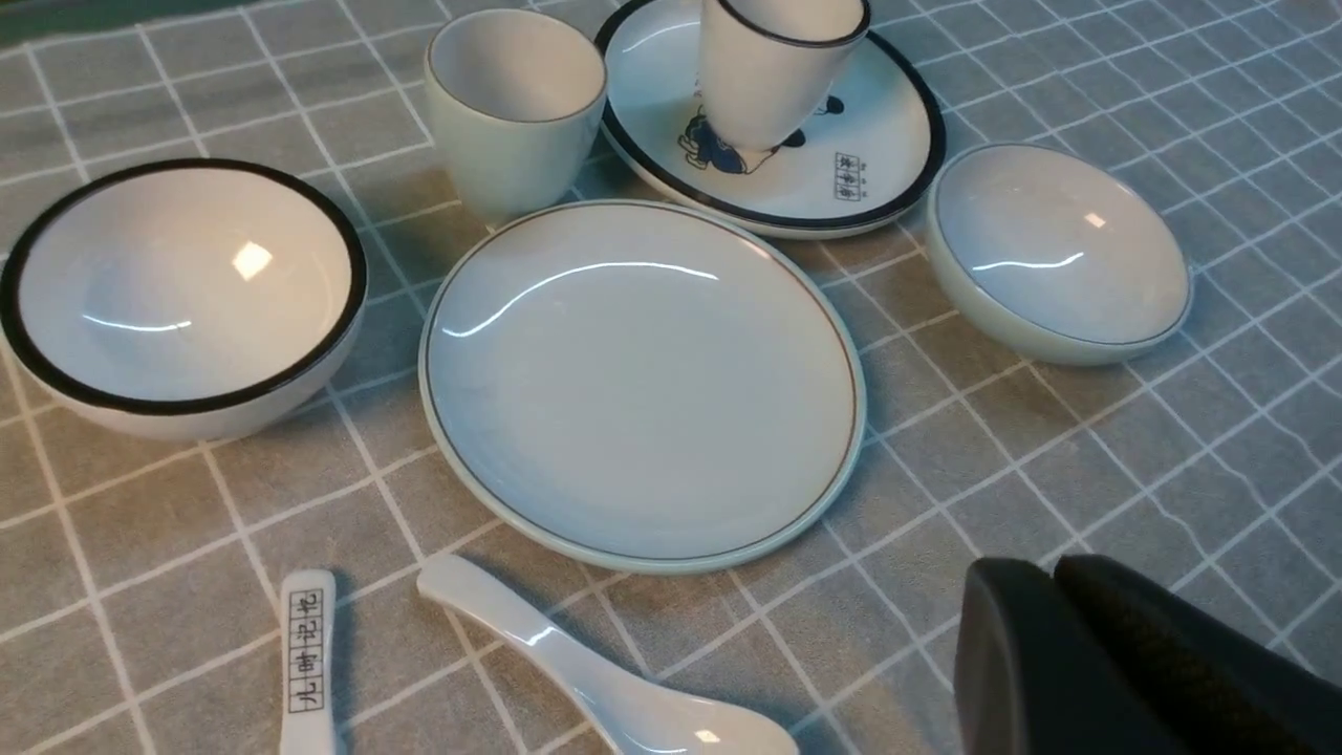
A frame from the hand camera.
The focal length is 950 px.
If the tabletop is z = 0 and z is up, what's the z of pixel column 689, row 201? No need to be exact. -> 0.02 meters
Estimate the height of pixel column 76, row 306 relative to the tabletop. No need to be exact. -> 0.04 meters
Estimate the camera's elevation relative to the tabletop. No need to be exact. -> 0.33 meters
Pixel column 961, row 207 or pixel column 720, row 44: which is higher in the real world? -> pixel column 720, row 44
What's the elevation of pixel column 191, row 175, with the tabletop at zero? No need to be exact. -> 0.05 meters
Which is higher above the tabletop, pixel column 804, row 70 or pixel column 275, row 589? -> pixel column 804, row 70
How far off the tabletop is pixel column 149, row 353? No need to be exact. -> 0.03 meters
